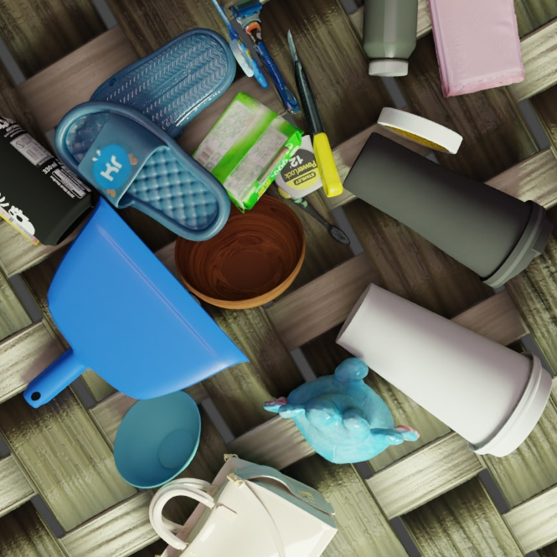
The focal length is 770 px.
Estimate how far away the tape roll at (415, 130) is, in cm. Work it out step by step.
Opposite edges: (380, 113), (460, 147)
Actual size ≈ 9.7 cm
Apparent size = √((460 - 380)² + (147 - 113)²) = 87 px
Distance = focal length · actual size / apparent size = 770 · 9.7 / 87 = 85.9 cm
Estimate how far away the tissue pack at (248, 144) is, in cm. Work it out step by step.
Opposite edges: (296, 126), (236, 207)
Actual size ≈ 11.4 cm
Apparent size = √((296 - 236)² + (207 - 126)²) = 101 px
Distance = focal length · actual size / apparent size = 770 · 11.4 / 101 = 86.9 cm
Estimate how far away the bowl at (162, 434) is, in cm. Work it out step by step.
Opposite edges: (156, 397), (156, 488)
Actual size ≈ 10.9 cm
Apparent size = 488 - 397 = 91 px
Distance = focal length · actual size / apparent size = 770 · 10.9 / 91 = 92.2 cm
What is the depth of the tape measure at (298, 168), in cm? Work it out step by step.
Opposite edges: (304, 135), (304, 198)
Actual size ≈ 7.3 cm
Apparent size = 198 - 135 = 63 px
Distance = focal length · actual size / apparent size = 770 · 7.3 / 63 = 89.2 cm
